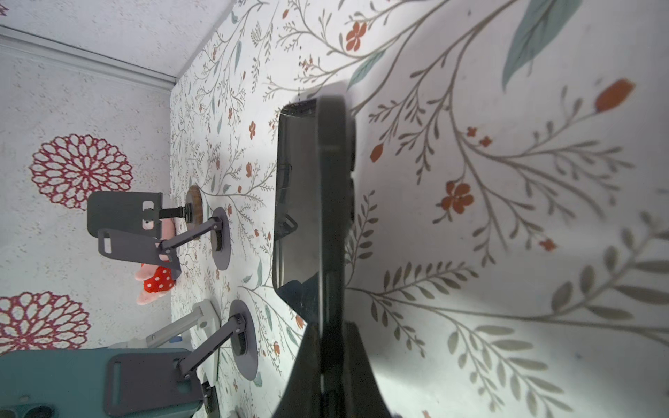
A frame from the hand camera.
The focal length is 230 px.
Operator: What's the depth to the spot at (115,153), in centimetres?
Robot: ~59.7 centimetres
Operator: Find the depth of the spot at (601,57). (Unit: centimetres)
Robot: ~7.0 centimetres
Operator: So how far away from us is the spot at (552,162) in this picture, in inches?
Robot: ~3.1 inches
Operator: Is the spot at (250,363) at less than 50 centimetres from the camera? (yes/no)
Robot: yes
